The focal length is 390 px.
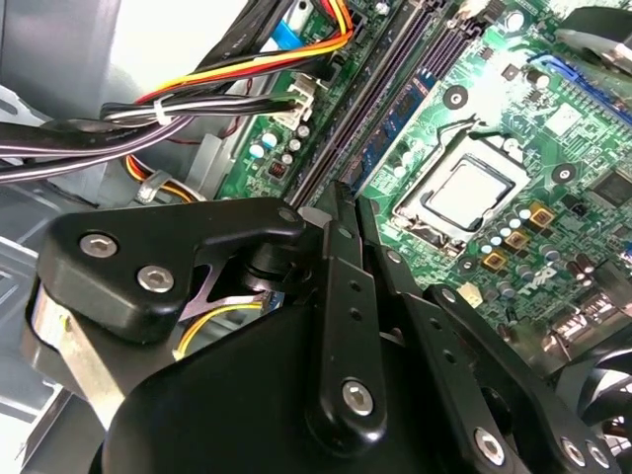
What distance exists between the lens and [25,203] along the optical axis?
0.23 metres

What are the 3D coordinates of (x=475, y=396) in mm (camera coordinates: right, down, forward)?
(32, 32, 77)

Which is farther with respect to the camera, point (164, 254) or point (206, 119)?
point (206, 119)

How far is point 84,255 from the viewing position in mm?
71

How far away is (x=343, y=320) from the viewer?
8.1 centimetres

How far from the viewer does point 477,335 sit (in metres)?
0.11

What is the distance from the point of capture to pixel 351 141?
0.651 ft

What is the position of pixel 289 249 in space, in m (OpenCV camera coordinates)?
(-0.007, 0.004, 0.115)

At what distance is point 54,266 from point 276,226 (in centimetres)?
5.6

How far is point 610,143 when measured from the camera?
197mm

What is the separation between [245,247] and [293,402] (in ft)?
0.16

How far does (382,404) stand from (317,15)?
0.17 m

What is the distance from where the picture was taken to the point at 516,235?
22.4 cm

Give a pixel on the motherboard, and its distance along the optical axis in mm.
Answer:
[553, 118], 193 mm

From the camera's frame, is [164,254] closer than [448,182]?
Yes

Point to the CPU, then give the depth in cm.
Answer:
(474,193), 21.4 cm

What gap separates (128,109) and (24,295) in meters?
0.08

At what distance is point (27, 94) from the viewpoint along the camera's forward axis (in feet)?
0.74

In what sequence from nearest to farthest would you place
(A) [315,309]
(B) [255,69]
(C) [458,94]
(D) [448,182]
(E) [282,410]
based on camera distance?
(E) [282,410], (A) [315,309], (B) [255,69], (C) [458,94], (D) [448,182]
